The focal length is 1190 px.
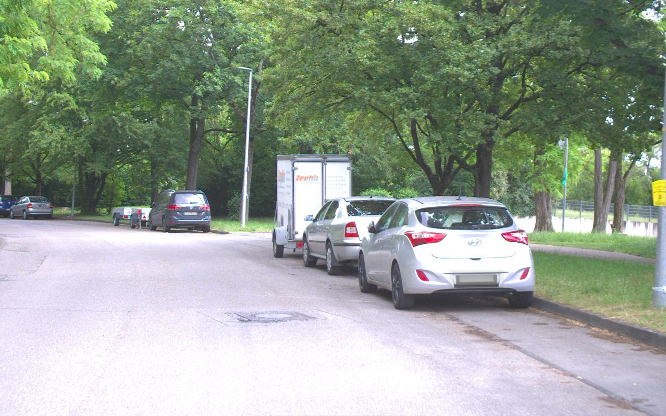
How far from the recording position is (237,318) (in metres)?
14.3

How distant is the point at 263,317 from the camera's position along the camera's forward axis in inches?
568

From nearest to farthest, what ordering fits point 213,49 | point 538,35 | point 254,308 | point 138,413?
1. point 138,413
2. point 254,308
3. point 538,35
4. point 213,49

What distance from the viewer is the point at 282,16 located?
2499 cm

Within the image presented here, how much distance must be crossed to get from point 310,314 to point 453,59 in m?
11.1

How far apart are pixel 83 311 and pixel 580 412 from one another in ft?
26.5

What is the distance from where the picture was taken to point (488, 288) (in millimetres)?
14886

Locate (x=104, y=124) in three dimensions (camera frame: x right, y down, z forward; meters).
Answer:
(-13.15, -4.56, 69.11)

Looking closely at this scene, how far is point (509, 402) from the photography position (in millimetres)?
8851

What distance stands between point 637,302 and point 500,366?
4129mm

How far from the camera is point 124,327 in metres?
13.4

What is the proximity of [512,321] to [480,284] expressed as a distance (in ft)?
2.80

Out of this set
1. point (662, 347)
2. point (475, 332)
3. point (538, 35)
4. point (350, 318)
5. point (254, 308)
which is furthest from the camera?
point (538, 35)

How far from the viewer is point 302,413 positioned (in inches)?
327

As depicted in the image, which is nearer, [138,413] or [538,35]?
[138,413]

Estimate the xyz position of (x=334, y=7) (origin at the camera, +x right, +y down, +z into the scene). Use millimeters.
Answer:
(80, -4225, 25691)

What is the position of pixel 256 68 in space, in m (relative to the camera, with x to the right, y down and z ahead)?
(-2.80, -5.05, 44.64)

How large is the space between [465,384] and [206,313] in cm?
572

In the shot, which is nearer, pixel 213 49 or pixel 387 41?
pixel 387 41

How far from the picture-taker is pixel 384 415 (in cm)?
829

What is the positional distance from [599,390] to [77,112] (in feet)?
206

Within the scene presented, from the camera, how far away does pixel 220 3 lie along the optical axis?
44142 mm

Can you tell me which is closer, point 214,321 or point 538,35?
point 214,321
